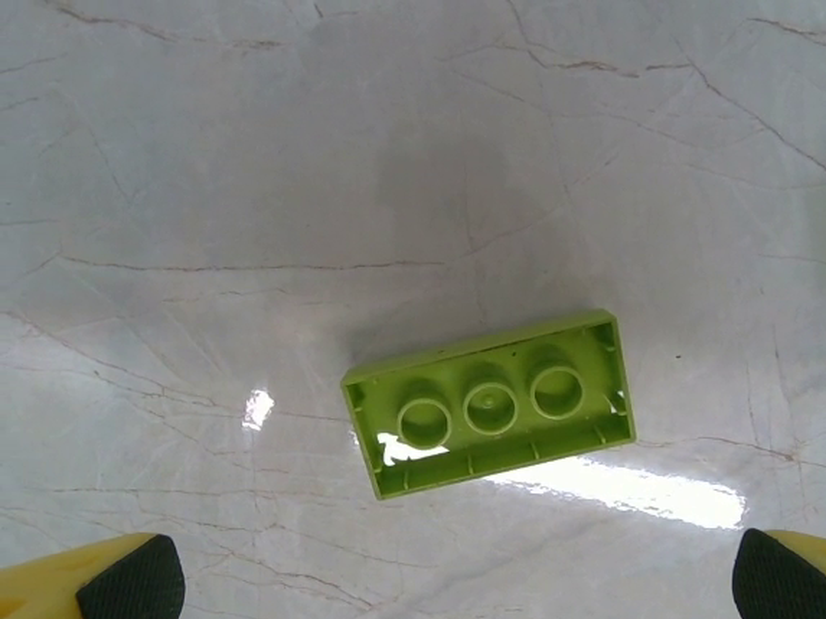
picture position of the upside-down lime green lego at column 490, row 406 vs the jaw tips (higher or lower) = higher
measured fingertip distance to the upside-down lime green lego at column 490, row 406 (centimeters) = 5
